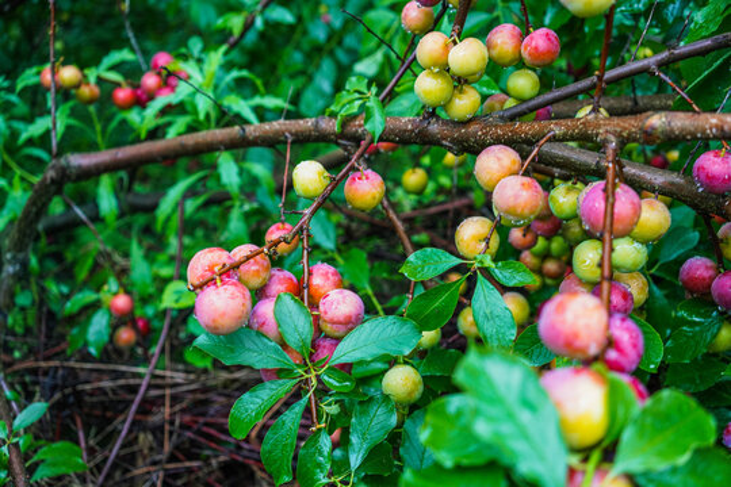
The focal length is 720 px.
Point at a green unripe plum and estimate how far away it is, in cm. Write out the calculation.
Pixel: (588, 261)
Edges: (588, 240), (588, 282)
Size in the image = 282 - 240 = 42 px
Actual size ≈ 2.6 cm
Distance = focal length · actual size / size in the image = 720 · 2.6 / 42 = 44.6 cm
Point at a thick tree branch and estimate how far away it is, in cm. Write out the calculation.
Pixel: (619, 73)
Edges: (492, 117), (730, 35)
Size in the image = √((730 - 492)² + (117 - 35)²) = 252 px
Actual size ≈ 16.7 cm
Distance = focal length · actual size / size in the image = 720 · 16.7 / 252 = 47.7 cm
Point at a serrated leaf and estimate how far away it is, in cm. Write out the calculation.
Pixel: (663, 434)
Edges: (612, 468), (704, 410)
Size in the image = √((704 - 612)² + (468 - 410)²) = 109 px
Actual size ≈ 4.7 cm
Distance = focal length · actual size / size in the image = 720 · 4.7 / 109 = 31.0 cm
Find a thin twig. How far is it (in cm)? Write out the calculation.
Pixel: (604, 57)
Edges: (596, 111), (612, 4)
Size in the image = √((612 - 596)² + (111 - 4)²) = 108 px
Actual size ≈ 6.0 cm
Distance = focal length · actual size / size in the image = 720 · 6.0 / 108 = 40.0 cm
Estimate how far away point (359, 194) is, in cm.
51.0
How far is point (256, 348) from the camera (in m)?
0.464
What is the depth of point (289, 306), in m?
0.444
